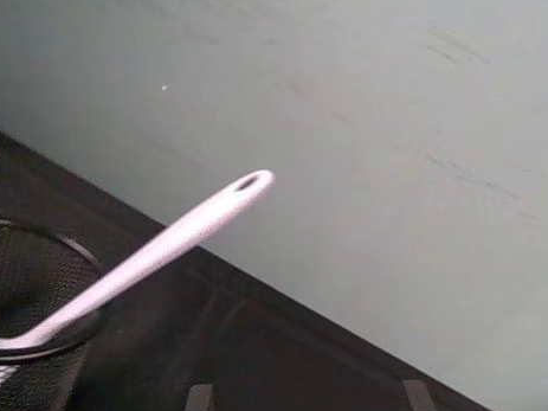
Q1. What's the depth to pixel column 98, row 98?
A1. about 79.4 cm

Q2. What's the depth to pixel column 172, row 309?
A2. about 36.9 cm

Q3. What's the depth to pixel column 240, row 396?
A3. about 32.4 cm

Q4. What's the depth to pixel column 514, row 68?
A4. about 62.3 cm

Q5. What's the depth to pixel column 395, row 130?
A5. about 68.6 cm

Q6. What's the depth to pixel column 182, row 351?
A6. about 33.6 cm

